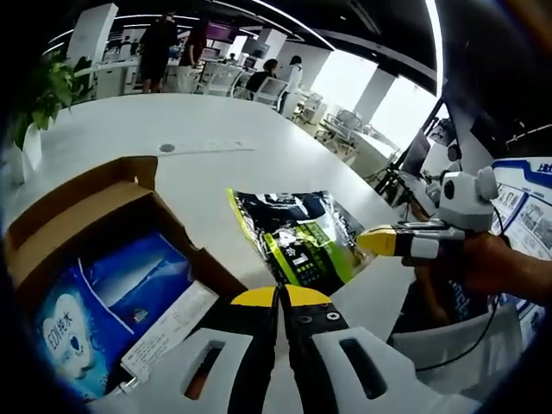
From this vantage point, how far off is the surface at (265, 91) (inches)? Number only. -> 95.4
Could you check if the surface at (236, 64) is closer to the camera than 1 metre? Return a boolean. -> false
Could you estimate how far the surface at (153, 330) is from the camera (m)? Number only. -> 0.091
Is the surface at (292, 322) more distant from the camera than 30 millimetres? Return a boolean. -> true
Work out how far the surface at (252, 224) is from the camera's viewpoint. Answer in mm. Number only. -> 153
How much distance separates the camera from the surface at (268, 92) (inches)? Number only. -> 97.5
